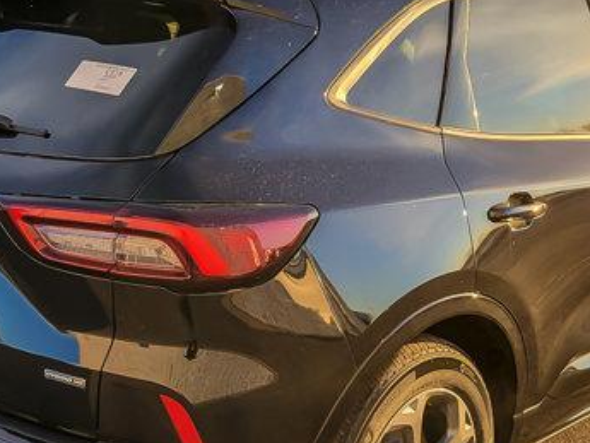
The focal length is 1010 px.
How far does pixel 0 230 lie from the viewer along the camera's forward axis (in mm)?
2341

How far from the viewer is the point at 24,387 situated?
238 cm

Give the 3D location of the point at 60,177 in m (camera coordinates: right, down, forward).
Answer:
(-0.53, -0.10, 2.32)

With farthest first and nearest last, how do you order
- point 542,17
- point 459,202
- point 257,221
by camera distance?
point 542,17 → point 459,202 → point 257,221

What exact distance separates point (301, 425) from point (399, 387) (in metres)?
0.33

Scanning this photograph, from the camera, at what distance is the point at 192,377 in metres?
2.25

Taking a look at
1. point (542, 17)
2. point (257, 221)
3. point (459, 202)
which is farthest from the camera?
point (542, 17)

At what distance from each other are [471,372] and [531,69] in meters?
0.97

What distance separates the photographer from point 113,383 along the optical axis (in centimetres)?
227

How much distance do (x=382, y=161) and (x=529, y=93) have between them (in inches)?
30.2

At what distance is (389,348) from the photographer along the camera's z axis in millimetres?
2516

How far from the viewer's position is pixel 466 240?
8.79 ft

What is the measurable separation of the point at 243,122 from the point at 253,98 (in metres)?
0.07

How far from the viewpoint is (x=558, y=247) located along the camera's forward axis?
9.87 ft

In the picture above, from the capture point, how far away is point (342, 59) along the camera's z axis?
2598mm

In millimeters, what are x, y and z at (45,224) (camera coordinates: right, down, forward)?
(-553, 8, 2266)

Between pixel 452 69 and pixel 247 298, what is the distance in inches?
40.1

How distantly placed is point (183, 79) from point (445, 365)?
3.41 ft

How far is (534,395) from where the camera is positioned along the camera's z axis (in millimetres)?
3100

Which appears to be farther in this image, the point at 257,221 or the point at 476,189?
the point at 476,189

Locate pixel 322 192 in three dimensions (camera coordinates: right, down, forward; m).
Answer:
(0.06, -0.07, 2.40)

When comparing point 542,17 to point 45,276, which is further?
point 542,17
